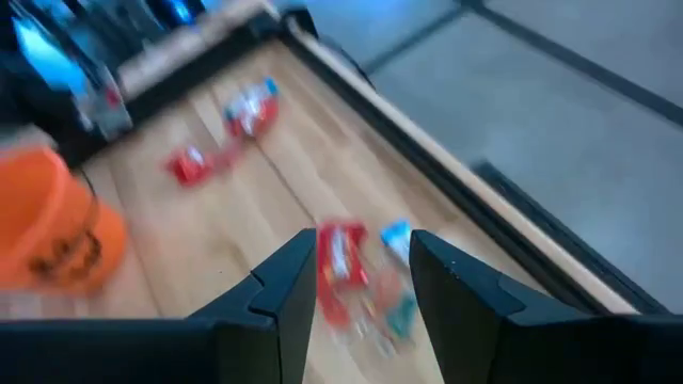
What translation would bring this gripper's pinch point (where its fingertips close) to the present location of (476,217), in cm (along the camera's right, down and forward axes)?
(13.3, 1.0, 25.4)

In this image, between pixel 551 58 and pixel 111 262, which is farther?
pixel 551 58

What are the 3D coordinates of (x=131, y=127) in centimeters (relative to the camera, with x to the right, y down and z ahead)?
(-34.2, -10.2, 56.9)

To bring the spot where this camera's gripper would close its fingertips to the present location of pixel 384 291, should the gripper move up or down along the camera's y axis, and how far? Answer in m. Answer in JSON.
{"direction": "down", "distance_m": 0.086}

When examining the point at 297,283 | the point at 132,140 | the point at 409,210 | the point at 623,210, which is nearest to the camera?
the point at 297,283

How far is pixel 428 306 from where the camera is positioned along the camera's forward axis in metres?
0.092

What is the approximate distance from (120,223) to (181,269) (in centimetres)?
11.5

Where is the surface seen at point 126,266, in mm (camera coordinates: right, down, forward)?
(-280, 101, 453)

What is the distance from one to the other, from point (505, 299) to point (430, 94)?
63.13 inches

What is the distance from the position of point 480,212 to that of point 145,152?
0.503 meters

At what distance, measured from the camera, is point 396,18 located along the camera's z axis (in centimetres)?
187.6

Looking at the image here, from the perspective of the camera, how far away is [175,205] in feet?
1.586

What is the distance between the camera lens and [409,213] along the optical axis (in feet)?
1.284

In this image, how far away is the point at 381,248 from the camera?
1.242 ft

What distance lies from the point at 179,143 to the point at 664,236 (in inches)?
54.15

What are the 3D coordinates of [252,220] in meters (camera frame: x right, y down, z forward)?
(-0.110, 0.039, 0.440)

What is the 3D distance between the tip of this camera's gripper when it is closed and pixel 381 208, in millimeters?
297

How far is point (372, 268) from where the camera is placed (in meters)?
0.369

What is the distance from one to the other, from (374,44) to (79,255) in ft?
5.649

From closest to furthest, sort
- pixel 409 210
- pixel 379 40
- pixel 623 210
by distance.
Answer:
pixel 409 210 < pixel 623 210 < pixel 379 40

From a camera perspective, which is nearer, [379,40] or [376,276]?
[376,276]

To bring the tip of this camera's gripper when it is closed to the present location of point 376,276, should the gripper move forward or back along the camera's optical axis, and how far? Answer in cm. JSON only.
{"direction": "forward", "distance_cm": 25.4}

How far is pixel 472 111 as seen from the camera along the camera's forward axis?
1458 millimetres

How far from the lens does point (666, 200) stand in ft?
3.652

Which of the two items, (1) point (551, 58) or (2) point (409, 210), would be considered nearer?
(2) point (409, 210)

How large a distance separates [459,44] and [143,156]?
1573mm

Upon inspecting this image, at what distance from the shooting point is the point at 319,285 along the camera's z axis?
14.35 inches
